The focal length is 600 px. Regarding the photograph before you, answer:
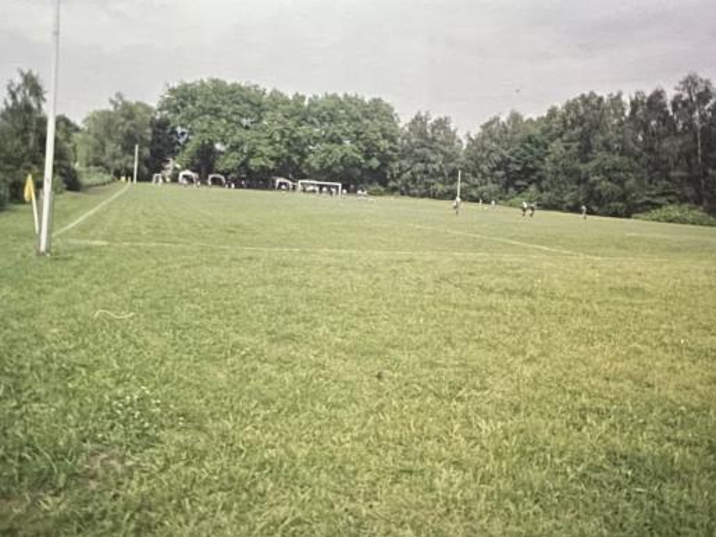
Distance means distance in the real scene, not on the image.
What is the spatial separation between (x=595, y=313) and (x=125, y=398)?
5.23m

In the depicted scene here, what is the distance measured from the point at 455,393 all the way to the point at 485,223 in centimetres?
2394

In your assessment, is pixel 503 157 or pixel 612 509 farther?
pixel 503 157

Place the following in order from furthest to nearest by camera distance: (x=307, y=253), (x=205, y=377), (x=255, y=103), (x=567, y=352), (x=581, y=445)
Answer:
(x=255, y=103), (x=307, y=253), (x=567, y=352), (x=205, y=377), (x=581, y=445)

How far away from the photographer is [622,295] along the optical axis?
812 centimetres

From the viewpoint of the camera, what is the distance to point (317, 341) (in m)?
4.89

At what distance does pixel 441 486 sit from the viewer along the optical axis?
8.16 feet

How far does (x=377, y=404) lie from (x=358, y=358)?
1.01 meters

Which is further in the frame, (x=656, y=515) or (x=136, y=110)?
(x=136, y=110)

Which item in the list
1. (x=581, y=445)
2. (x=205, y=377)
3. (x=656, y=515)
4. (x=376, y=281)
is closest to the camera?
(x=656, y=515)

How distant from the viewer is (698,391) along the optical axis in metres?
3.96

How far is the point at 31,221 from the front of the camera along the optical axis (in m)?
15.2

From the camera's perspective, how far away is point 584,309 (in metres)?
6.93

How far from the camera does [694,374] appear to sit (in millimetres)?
4329

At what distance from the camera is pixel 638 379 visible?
13.9 ft

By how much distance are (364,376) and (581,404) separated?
1366 millimetres

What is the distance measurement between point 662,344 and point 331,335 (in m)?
2.90

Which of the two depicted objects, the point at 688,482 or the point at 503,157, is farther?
the point at 503,157

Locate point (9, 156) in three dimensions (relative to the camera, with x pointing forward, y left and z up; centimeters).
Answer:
(1962, 1157, 371)

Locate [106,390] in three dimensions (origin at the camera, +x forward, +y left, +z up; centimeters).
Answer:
(342, 145, -70)

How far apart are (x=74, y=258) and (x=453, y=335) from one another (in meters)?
6.56

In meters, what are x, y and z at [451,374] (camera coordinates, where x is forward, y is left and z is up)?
(4.12, -0.64, -0.73)

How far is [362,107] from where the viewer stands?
1460cm
